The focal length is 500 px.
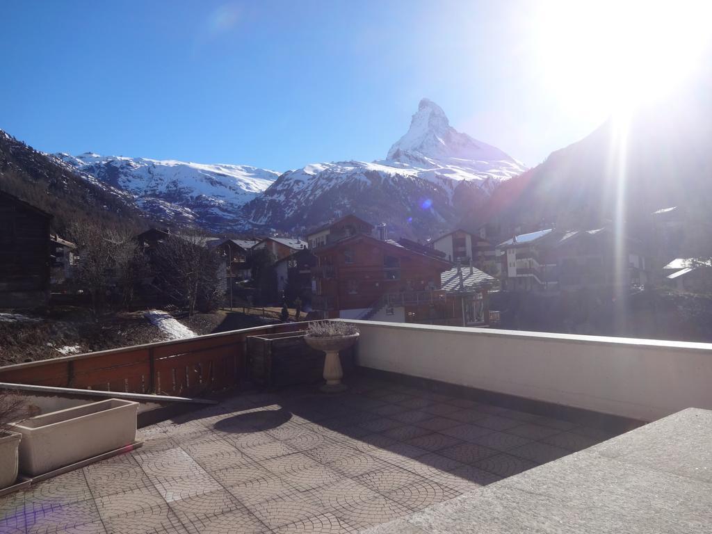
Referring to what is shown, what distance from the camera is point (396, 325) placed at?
6949mm

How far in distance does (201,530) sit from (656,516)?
2.43 m

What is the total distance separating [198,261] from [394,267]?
1247 cm

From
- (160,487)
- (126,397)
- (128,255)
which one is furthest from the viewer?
(128,255)

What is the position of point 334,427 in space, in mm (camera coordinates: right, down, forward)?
(-219, 1657, 5129)

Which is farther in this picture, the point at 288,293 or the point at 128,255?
the point at 288,293

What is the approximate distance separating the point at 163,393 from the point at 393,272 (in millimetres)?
27061

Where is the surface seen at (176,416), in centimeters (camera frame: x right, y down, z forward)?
(-214, 177, 589)

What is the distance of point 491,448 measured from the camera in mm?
4230

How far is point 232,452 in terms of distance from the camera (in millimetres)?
4438

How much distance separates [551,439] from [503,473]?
0.94m

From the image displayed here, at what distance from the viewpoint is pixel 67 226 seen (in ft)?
146

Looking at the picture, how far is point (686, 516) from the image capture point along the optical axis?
1.90 meters

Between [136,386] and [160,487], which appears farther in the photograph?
[136,386]

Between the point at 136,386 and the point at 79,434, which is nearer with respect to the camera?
the point at 79,434

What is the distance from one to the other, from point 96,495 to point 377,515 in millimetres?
2046

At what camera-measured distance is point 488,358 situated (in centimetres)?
566

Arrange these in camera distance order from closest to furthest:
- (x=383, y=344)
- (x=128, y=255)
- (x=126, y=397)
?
(x=126, y=397) < (x=383, y=344) < (x=128, y=255)

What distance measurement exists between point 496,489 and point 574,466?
536 mm

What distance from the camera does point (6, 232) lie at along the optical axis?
67.3 feet

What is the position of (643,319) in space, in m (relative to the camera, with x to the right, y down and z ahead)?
(19.50, 3.56, 33.66)

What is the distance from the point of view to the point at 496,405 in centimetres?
552

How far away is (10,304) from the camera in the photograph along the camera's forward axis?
20.5 m
